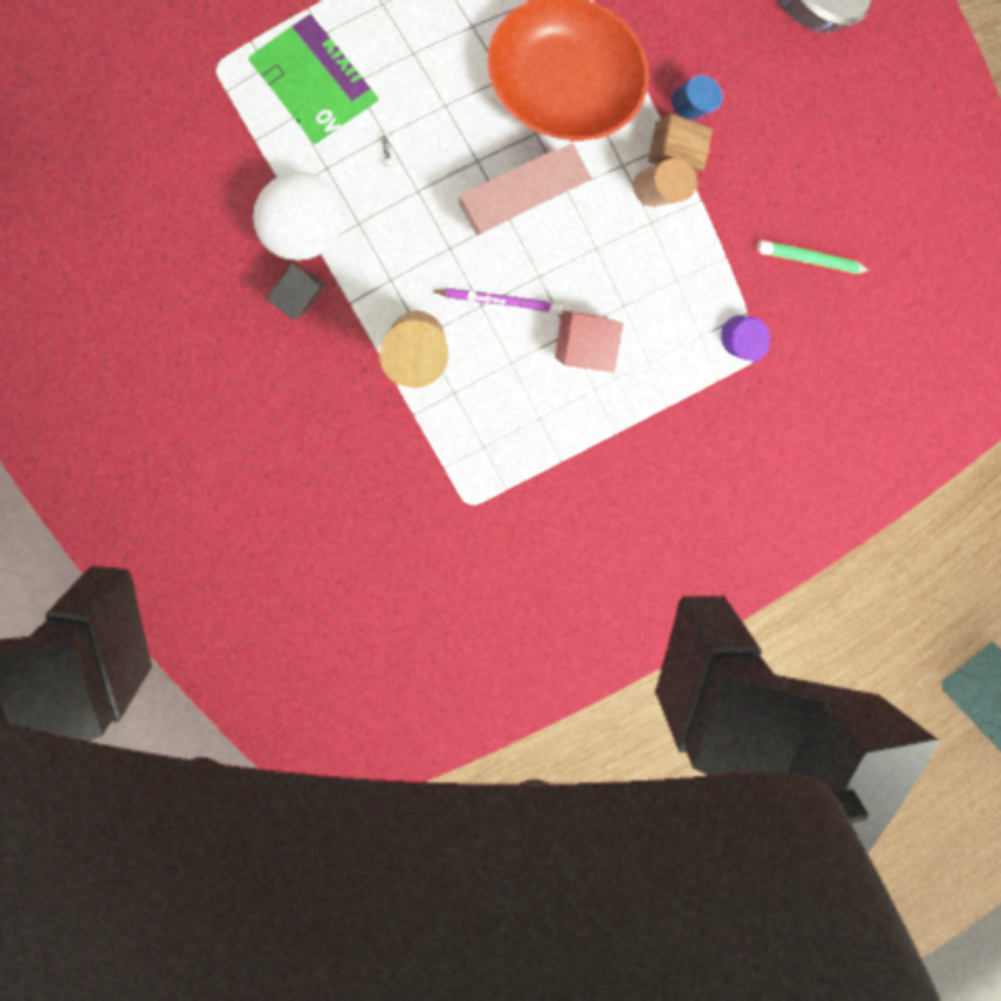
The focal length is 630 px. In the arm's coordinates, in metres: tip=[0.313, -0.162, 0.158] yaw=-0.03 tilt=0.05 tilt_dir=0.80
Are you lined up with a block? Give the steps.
Block: at (297, 290)
Going straight down, the gripper lands at: (418, 384)
Error right in the picture ≈ -0.078 m
Error up in the picture ≈ 0.049 m
Picture right, in the arm's axes = (cos(yaw), sin(yaw)) = (cos(-0.03), sin(-0.03)) = (1.000, -0.030)
Picture up, in the arm's axes = (-sin(yaw), cos(yaw)) = (0.030, 1.000)
Move = error right * picture right + error up * picture up = -0.078 * (1.000, -0.030) + 0.049 * (0.030, 1.000) = (-0.077, 0.051) m
Target = tip + move = (0.313, -0.162) + (-0.077, 0.051) = (0.236, -0.111) m
Distance to move = sqrt((-0.077)^2 + 0.051^2) = 0.092 m
Lined up (within 0.02 m)? 0.092 >= 0.02, so no
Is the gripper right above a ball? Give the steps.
Ball: at (299, 215)
Going straight down, the gripper lands at: (418, 384)
Error right in the picture ≈ -0.074 m
Error up in the picture ≈ 0.095 m
Picture right, in the arm's axes = (cos(yaw), sin(yaw)) = (cos(-0.03), sin(-0.03)) = (1.000, -0.030)
Picture up, in the arm's axes = (-sin(yaw), cos(yaw)) = (0.030, 1.000)
Move = error right * picture right + error up * picture up = -0.074 * (1.000, -0.030) + 0.095 * (0.030, 1.000) = (-0.071, 0.097) m
Target = tip + move = (0.313, -0.162) + (-0.071, 0.097) = (0.242, -0.065) m
Distance to move = sqrt((-0.071)^2 + 0.097^2) = 0.120 m
Lined up (within 0.02 m)? 0.120 >= 0.02, so no
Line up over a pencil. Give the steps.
Pencil: at (499, 299)
Going straight down, the gripper lands at: (418, 384)
Error right in the picture ≈ 0.051 m
Error up in the picture ≈ 0.047 m
Picture right, in the arm's axes = (cos(yaw), sin(yaw)) = (cos(-0.03), sin(-0.03)) = (1.000, -0.030)
Picture up, in the arm's axes = (-sin(yaw), cos(yaw)) = (0.030, 1.000)
Move = error right * picture right + error up * picture up = 0.051 * (1.000, -0.030) + 0.047 * (0.030, 1.000) = (0.052, 0.045) m
Target = tip + move = (0.313, -0.162) + (0.052, 0.045) = (0.365, -0.117) m
Distance to move = sqrt(0.052^2 + 0.045^2) = 0.069 m
Already lined up (within 0.02 m)? 0.069 >= 0.02, so no
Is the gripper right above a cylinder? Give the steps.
Cylinder: at (416, 351)
Going straight down, the gripper lands at: (418, 384)
Error right in the picture ≈ -0.002 m
Error up in the picture ≈ 0.019 m
Picture right, in the arm's axes = (cos(yaw), sin(yaw)) = (cos(-0.03), sin(-0.03)) = (1.000, -0.030)
Picture up, in the arm's axes = (-sin(yaw), cos(yaw)) = (0.030, 1.000)
Move = error right * picture right + error up * picture up = -0.002 * (1.000, -0.030) + 0.019 * (0.030, 1.000) = (-0.001, 0.019) m
Target = tip + move = (0.313, -0.162) + (-0.001, 0.019) = (0.312, -0.143) m
Distance to move = sqrt((-0.001)^2 + 0.019^2) = 0.019 m
Lined up (within 0.02 m)? 0.019 < 0.02, so yes
